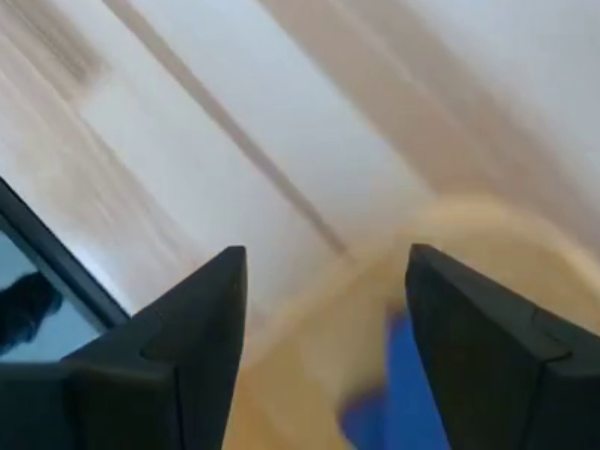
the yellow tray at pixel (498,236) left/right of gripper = right
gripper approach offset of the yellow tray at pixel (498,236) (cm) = 6
